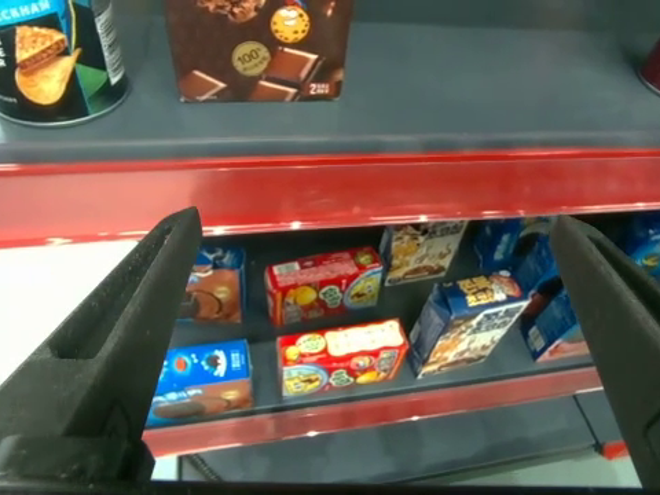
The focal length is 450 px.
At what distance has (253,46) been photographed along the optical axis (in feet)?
0.739

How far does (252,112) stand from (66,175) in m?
0.095

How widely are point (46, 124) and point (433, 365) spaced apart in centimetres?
48.1

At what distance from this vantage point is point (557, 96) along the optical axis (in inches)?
11.13

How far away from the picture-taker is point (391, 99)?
0.859ft

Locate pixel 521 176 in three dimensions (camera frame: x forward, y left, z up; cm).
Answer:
(26.0, -11.2, 4.1)

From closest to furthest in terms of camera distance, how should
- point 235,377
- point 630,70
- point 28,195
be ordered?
point 28,195
point 630,70
point 235,377

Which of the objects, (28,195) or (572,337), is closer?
(28,195)

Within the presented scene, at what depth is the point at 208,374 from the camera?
1.565 ft

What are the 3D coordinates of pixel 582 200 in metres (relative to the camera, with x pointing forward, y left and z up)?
(0.278, -0.158, 0.030)

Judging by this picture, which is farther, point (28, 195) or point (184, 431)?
point (184, 431)

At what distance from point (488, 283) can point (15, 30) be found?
1.525ft

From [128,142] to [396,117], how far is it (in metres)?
0.139

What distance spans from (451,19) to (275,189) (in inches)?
8.35

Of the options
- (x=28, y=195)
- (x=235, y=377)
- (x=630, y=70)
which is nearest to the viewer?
(x=28, y=195)

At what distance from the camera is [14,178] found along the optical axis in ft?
0.680

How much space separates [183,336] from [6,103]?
1.359 ft

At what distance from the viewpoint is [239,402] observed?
51.2cm

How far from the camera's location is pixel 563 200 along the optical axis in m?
0.275

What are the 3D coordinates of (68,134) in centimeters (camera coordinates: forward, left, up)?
(21.7, 12.5, 5.4)

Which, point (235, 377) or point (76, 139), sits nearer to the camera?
point (76, 139)

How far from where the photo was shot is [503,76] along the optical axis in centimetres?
29.2

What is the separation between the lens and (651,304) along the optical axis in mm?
93
